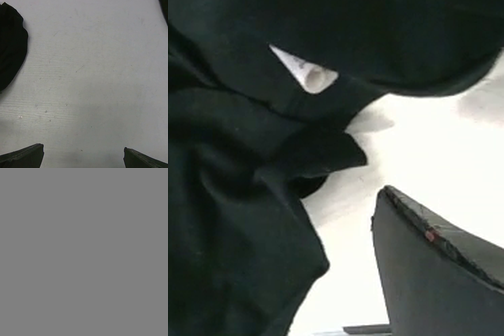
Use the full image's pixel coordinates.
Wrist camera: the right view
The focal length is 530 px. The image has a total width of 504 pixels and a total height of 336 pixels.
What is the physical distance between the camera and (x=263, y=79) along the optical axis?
0.581 feet

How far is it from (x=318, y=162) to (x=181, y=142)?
57mm

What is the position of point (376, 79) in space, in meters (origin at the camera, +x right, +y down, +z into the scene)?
(0.010, -0.022, 0.133)

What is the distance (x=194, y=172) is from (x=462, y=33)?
0.12 metres

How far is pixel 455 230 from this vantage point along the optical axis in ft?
0.36

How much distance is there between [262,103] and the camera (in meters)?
0.19

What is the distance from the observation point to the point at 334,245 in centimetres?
27.1

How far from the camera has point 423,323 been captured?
109 millimetres

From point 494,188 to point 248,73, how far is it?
0.301 ft

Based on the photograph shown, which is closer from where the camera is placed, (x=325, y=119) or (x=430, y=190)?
(x=325, y=119)

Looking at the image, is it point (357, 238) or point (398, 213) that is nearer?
point (398, 213)

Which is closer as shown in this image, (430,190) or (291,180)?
(291,180)

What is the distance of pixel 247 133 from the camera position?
0.653 ft

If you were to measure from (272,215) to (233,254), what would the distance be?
0.03 metres

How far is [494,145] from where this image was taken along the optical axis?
17.2cm

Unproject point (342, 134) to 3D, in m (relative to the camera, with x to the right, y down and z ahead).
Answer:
(0.002, -0.012, 0.186)

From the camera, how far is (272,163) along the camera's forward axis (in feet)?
0.62
